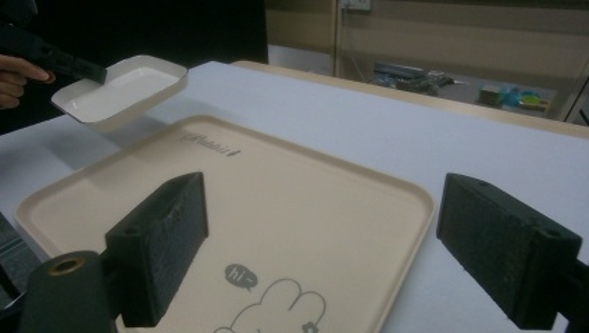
Operator: tray visible?
Robot: Yes
Operator: Any lifted dish in view?
Robot: Yes
